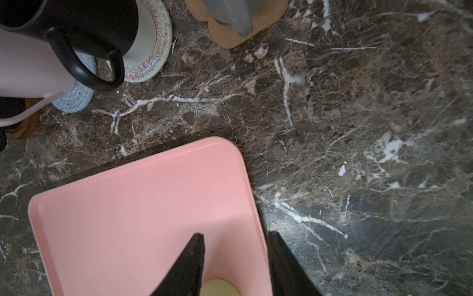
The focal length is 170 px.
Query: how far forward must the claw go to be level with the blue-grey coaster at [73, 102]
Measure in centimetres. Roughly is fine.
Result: 19
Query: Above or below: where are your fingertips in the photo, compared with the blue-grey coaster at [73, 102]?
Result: below
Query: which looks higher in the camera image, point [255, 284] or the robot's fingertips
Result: the robot's fingertips
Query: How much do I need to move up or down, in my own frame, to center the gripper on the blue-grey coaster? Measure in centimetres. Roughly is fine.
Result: 3 up
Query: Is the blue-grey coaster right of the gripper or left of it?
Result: left
